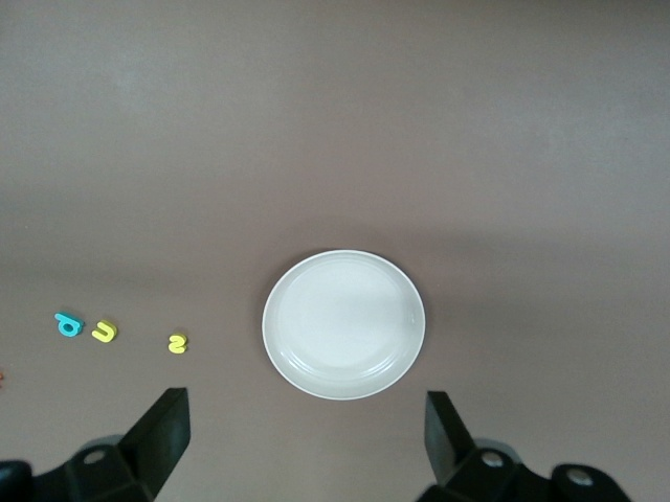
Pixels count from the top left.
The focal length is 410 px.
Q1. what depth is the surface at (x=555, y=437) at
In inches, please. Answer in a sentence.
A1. The range from the camera to the surface at (x=555, y=437) is 22.4 inches.

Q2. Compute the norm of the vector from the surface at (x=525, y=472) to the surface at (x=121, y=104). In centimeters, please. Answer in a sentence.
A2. The real-world distance between the surface at (x=525, y=472) and the surface at (x=121, y=104) is approximately 49.6 centimeters.

